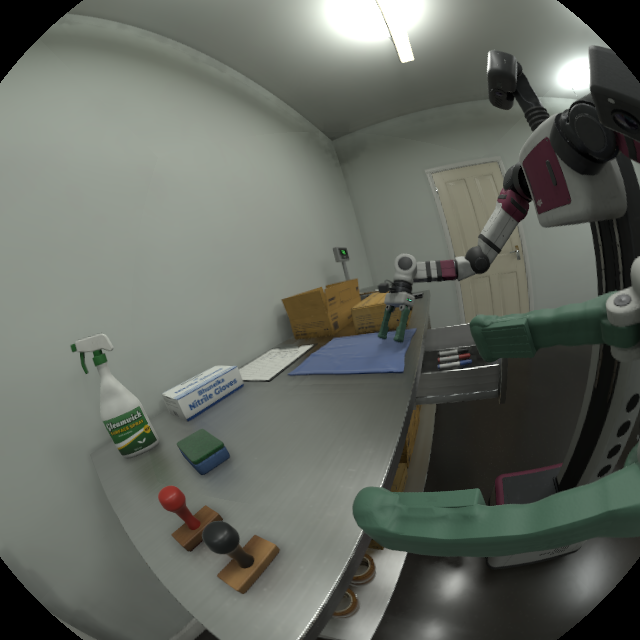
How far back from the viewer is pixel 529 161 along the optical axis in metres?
0.303

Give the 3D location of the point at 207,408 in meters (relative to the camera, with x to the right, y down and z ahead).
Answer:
(-0.290, 0.228, 0.544)

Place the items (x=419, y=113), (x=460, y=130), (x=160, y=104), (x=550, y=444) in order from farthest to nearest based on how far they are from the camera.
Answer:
(x=419, y=113)
(x=460, y=130)
(x=550, y=444)
(x=160, y=104)

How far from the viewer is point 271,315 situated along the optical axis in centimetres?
109.4

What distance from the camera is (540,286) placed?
1757mm

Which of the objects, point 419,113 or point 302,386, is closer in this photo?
point 302,386

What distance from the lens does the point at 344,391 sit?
494 millimetres

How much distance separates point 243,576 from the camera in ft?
0.385

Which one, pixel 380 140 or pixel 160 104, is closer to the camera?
pixel 160 104

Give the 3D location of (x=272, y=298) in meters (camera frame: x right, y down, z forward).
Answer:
(-0.224, -0.102, 1.116)

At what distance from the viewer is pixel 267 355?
935 millimetres

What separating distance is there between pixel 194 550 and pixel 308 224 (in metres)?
1.645

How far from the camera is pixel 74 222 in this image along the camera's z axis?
0.371 meters

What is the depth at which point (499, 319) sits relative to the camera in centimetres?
11.0

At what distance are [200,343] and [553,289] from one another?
3.069 m

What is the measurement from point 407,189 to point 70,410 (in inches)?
114.05

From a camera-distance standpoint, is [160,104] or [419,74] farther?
[419,74]

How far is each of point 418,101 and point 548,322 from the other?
2.893 m

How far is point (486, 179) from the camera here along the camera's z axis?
68.96 inches

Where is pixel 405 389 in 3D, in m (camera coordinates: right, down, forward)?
(0.165, 0.134, 0.430)

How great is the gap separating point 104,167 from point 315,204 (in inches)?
57.24

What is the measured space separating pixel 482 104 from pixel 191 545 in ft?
11.474

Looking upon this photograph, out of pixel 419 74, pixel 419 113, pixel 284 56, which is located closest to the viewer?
pixel 284 56
